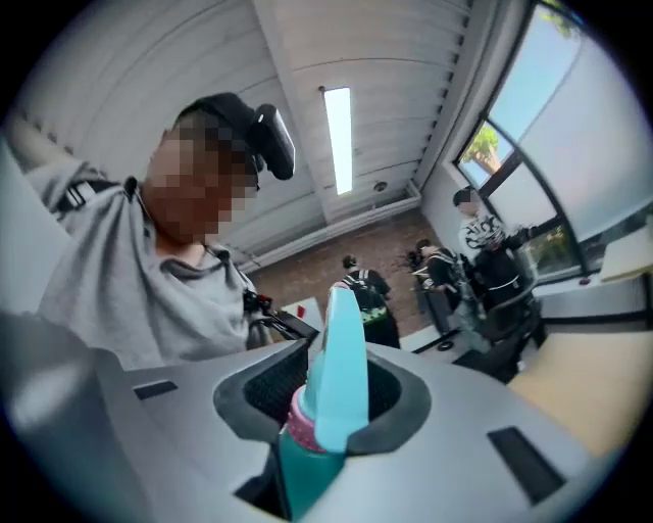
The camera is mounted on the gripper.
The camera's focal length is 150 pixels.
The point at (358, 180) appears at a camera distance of 212.9 centimeters.
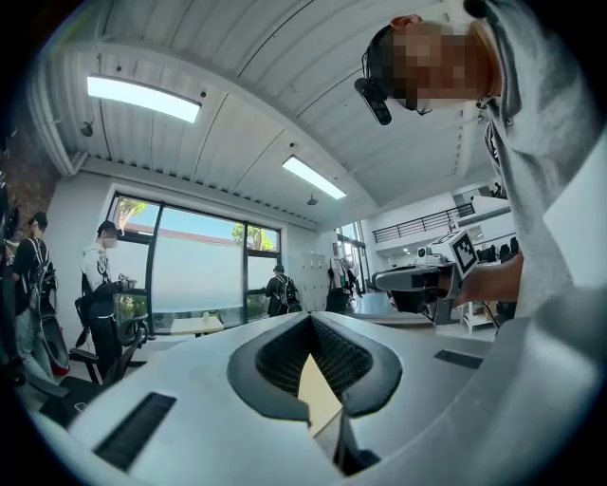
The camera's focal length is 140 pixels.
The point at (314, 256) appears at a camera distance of 335.9 centimeters.
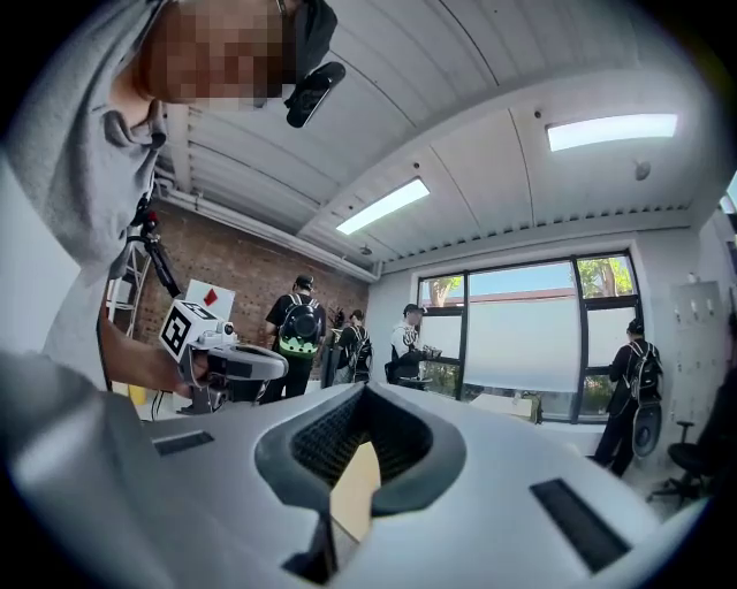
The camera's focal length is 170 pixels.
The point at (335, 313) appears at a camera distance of 324.0 centimeters.
